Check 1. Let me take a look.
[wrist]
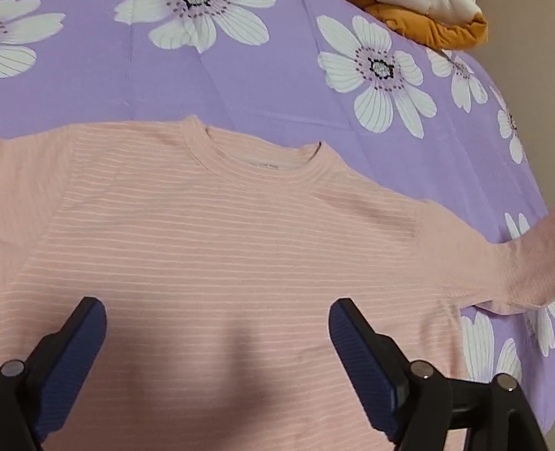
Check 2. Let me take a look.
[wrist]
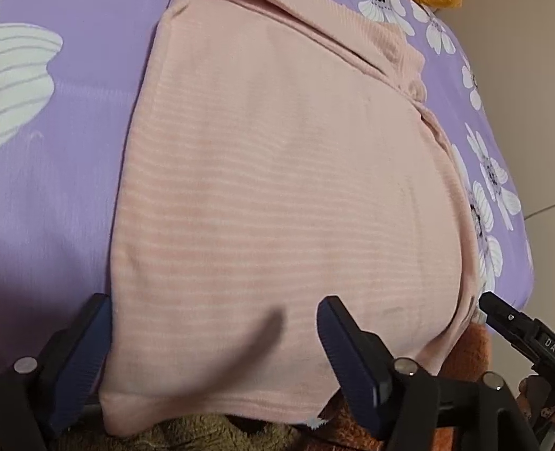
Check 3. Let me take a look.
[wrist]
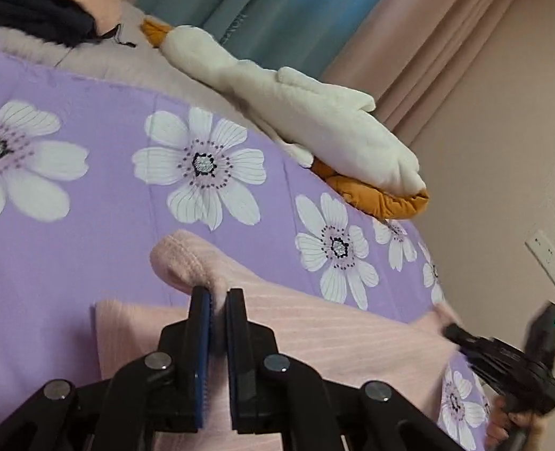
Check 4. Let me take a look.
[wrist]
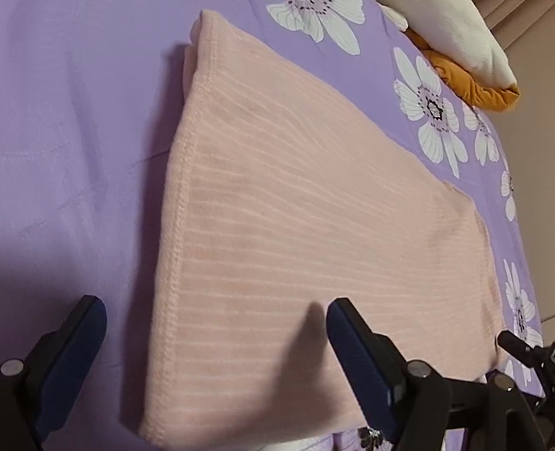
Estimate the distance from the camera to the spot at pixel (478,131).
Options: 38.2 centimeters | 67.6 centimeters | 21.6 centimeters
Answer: 67.6 centimeters
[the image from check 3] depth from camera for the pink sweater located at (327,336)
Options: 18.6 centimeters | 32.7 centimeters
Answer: 18.6 centimeters
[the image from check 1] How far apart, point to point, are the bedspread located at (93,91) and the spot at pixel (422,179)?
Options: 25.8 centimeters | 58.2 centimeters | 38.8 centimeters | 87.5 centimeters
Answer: 38.8 centimeters
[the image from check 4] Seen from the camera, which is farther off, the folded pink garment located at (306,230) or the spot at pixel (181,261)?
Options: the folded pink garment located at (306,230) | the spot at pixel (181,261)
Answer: the folded pink garment located at (306,230)
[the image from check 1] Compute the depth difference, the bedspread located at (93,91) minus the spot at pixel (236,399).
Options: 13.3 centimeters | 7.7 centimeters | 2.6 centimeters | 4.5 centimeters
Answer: 7.7 centimeters
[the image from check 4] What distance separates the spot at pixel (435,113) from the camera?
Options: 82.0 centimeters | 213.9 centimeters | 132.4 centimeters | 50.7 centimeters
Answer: 50.7 centimeters
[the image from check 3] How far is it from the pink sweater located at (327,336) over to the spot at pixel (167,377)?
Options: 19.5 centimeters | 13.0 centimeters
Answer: 13.0 centimeters
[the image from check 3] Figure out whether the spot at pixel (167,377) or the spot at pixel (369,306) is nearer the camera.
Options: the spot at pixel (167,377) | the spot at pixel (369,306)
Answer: the spot at pixel (167,377)
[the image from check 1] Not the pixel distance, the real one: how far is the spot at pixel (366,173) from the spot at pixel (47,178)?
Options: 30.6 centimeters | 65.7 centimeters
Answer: 30.6 centimeters
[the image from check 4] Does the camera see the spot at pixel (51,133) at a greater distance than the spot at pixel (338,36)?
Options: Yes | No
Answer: No
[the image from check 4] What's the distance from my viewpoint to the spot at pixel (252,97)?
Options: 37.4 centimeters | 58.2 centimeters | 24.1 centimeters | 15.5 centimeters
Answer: 15.5 centimeters
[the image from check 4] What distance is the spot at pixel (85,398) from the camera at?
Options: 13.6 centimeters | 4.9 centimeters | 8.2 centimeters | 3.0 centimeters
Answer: 8.2 centimeters
